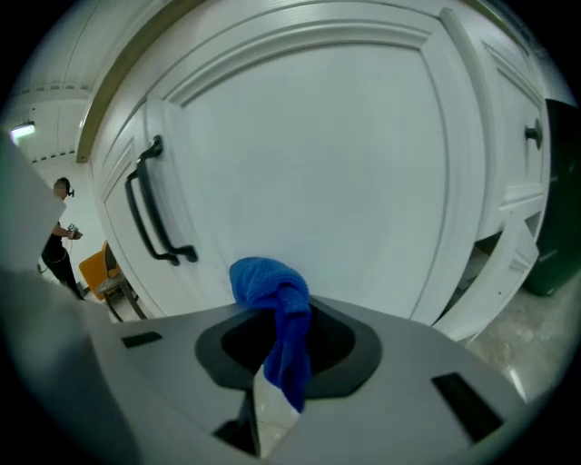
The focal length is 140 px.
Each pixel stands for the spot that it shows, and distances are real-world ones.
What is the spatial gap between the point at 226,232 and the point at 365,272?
4.83 inches

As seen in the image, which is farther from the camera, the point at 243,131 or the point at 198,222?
the point at 198,222

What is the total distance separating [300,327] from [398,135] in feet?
0.458

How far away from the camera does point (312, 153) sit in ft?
0.254

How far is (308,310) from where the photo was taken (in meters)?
0.082

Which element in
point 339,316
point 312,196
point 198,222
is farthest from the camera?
point 198,222

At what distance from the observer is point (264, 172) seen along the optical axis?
8.6cm

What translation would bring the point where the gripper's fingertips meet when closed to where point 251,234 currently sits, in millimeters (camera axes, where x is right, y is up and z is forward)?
(-25, 49, 0)

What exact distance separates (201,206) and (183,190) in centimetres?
2.3

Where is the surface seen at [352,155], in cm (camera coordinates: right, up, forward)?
(3.7, 4.5, 7.4)

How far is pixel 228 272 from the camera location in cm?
12.9

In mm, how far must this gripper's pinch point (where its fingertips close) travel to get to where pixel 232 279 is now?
46

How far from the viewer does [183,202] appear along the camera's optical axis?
0.105 m

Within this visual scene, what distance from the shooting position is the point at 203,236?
11.5 centimetres

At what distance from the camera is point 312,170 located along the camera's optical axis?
82 mm

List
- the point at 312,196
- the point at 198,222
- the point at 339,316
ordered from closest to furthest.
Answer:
the point at 339,316
the point at 312,196
the point at 198,222

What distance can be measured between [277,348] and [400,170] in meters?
0.153

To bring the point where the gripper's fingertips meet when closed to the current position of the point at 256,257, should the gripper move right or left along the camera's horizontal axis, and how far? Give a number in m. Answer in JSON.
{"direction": "left", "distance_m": 0.023}

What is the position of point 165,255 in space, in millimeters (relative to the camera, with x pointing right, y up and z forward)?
(-145, -30, 124)

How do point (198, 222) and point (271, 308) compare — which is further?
point (198, 222)

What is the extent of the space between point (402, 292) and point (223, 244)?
180 mm

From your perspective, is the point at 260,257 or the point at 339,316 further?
the point at 260,257

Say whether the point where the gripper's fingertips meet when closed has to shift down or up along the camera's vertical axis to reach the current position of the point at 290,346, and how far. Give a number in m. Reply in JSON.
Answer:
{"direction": "down", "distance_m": 0.031}

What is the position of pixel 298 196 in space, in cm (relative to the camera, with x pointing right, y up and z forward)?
(0.4, 2.2, 9.0)

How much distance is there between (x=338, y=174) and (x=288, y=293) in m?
0.082

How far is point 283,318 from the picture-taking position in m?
0.079

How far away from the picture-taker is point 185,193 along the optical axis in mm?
101
